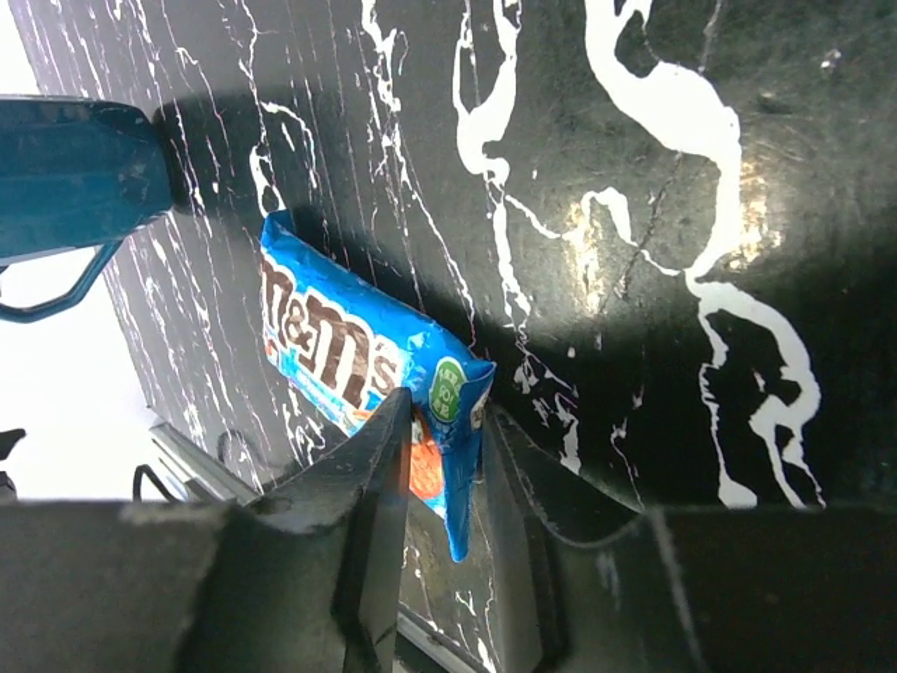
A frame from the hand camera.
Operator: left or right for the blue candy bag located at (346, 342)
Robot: Left
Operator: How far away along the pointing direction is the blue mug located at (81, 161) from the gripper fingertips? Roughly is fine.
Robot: 0.16 m
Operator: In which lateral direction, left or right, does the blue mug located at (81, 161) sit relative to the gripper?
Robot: Left
